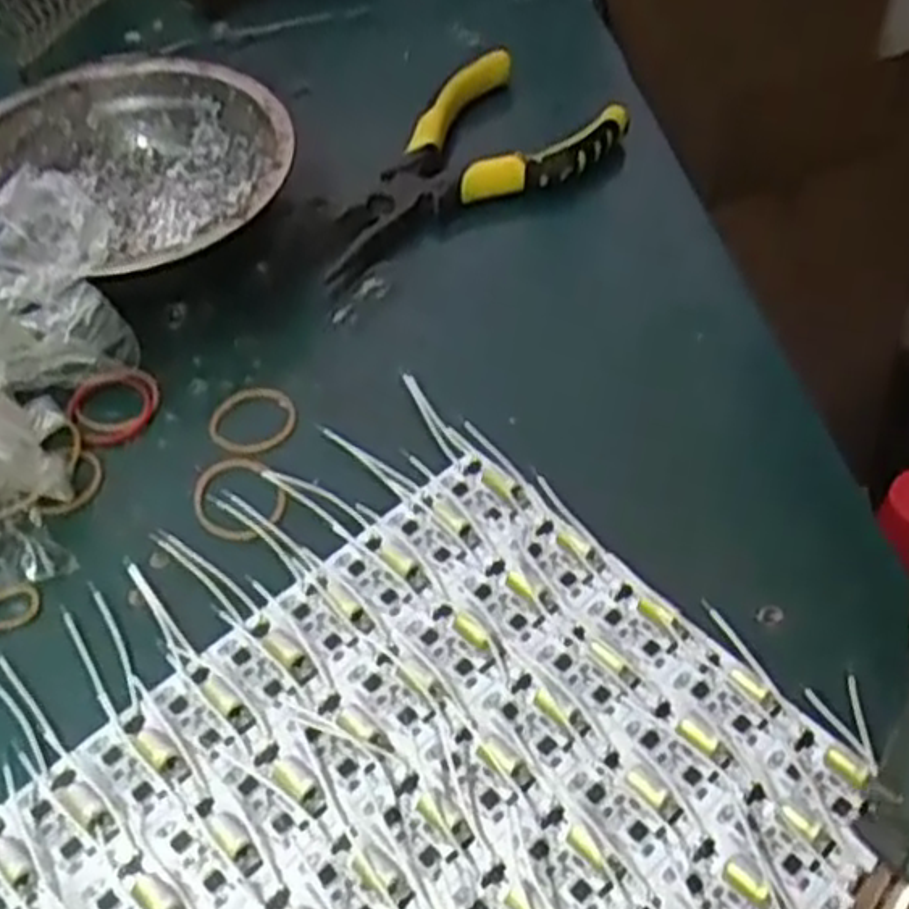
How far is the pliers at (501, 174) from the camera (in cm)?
43.4
